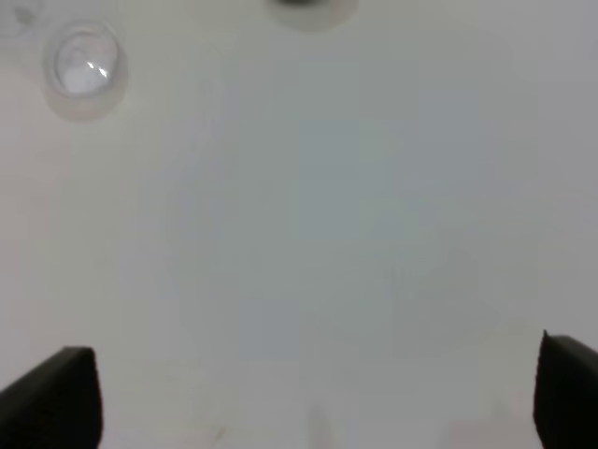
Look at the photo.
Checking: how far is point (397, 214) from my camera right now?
Point (397, 214) sits about 38.5 centimeters away.
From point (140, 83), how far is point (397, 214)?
I get 20.7 centimeters.
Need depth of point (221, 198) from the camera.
40.0 centimeters.
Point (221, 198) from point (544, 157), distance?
It comes to 21.9 centimeters.
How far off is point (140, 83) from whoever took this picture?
Close to 41.6 centimeters.
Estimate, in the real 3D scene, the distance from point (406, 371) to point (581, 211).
Approximately 15.4 centimeters.
